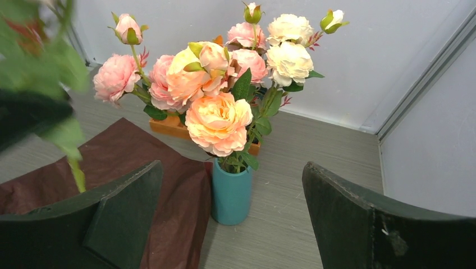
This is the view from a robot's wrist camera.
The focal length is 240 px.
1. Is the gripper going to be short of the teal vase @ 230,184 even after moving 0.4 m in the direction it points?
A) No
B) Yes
A) No
